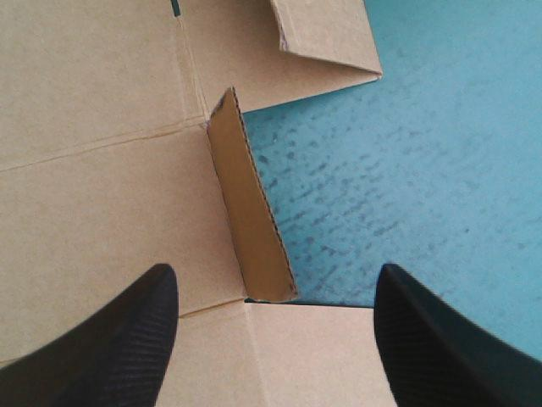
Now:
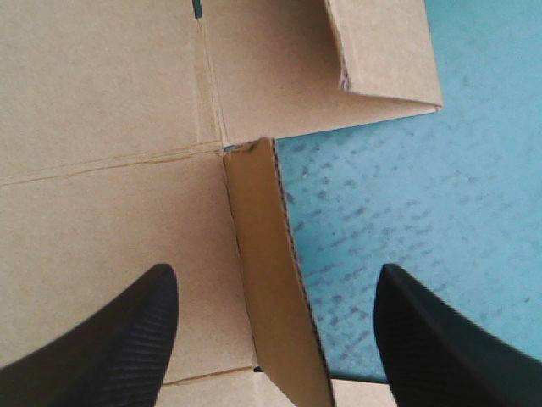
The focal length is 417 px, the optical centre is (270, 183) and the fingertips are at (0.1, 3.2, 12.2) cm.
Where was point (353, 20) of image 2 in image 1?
[289, 0]
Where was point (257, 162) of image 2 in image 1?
[227, 114]
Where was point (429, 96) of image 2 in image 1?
[366, 63]
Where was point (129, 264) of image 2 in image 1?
[136, 223]
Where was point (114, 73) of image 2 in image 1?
[112, 66]
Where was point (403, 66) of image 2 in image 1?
[338, 37]
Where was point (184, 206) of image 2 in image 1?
[177, 171]
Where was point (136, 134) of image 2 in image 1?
[134, 115]
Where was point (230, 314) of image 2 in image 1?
[222, 256]
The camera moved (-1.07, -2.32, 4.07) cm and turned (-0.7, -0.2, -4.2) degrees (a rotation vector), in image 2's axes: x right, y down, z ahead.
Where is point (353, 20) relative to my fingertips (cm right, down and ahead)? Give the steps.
In image 1: (289, 0)
Lens distortion: small
Corrected for the turn = (289, 0) rotated by (0.7, 0.2, 4.2) degrees = (304, -4)
Disparity in x = 304 - 353 = -49 px
Pixels from centre = 304 - 270 = 34 px
Depth = (focal length * move right - pixels from centre * move ahead) / disparity = (417 * (-1.07) - 34 * 4.07) / (-49) = (-446.19 - 138.38) / (-49) = -584.57 / (-49) = 11.9 cm
Right of the camera = (x - centre x) * depth / focal length = (353 - 270) * 11.9 / 417 = 2.4 cm
Down from the camera = (y - centre y) * depth / focal length = (20 - 183) * 11.9 / 417 = -4.7 cm
From the fingertips = (right, down, depth) - fingertips = (2.4, -4.7, 11.9) - (0.1, 3.2, 12.2) = (2.3, -7.9, -0.3) cm
Between the fingers? no
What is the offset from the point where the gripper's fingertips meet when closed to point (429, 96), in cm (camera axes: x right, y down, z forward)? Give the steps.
In image 1: (366, 63)
Lens distortion: small
Corrected for the turn = (366, 63) rotated by (0.7, 0.2, 4.2) degrees = (377, 65)
Disparity in x = 377 - 429 = -52 px
Pixels from centre = 377 - 270 = 107 px
Depth = (focal length * move right - pixels from centre * move ahead) / disparity = (417 * (-1.07) - 107 * 4.07) / (-52) = (-446.19 - 435.49) / (-52) = -881.68 / (-52) = 17.0 cm
Right of the camera = (x - centre x) * depth / focal length = (429 - 270) * 17.0 / 417 = 6.5 cm
Down from the camera = (y - centre y) * depth / focal length = (96 - 183) * 17.0 / 417 = -3.5 cm
From the fingertips = (right, down, depth) - fingertips = (6.5, -3.5, 17.0) - (0.1, 3.2, 12.2) = (6.4, -6.7, 4.8) cm
Between the fingers? no
